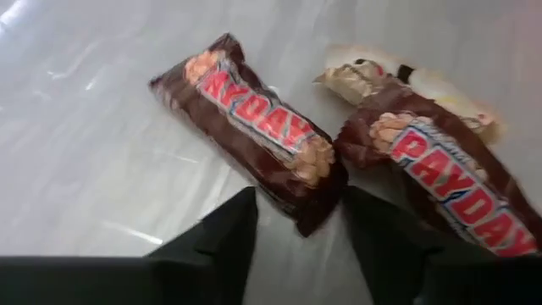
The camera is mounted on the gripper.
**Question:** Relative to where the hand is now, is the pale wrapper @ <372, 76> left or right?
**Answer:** Right.

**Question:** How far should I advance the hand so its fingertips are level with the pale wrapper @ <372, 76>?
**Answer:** Approx. 0.018 m.

